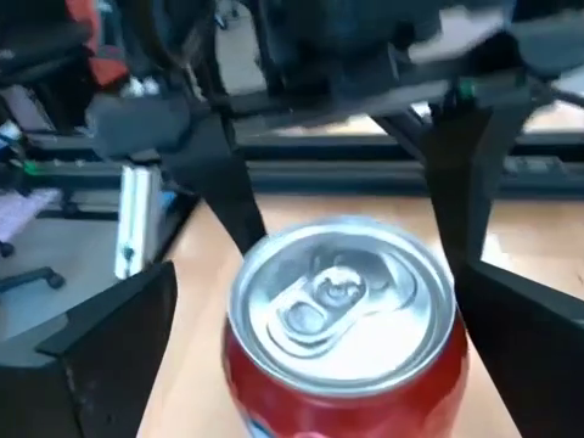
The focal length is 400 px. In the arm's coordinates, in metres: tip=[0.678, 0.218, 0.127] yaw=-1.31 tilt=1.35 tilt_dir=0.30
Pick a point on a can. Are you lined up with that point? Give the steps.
Can: at (342, 329)
Spot straight below the gripper: (315, 284)
Error right in the image ≈ 0.006 m
Error up in the image ≈ -0.013 m
Image right, in the arm's axes = (cos(yaw), sin(yaw)) = (cos(-1.31), sin(-1.31)) = (0.258, -0.966)
Image up, in the arm's axes = (-sin(yaw), cos(yaw)) = (0.966, 0.258)
Move = error right * image right + error up * image up = 0.006 * (0.258, -0.966) + (-0.013) * (0.966, 0.258) = (-0.011, -0.009) m
New position = tip + move = (0.678, 0.218) + (-0.011, -0.009) = (0.667, 0.209) m
Length of the move = sqrt((-0.011)^2 + (-0.009)^2) = 0.014 m
Lined up (within 0.02 m)? 0.014 < 0.02, so yes
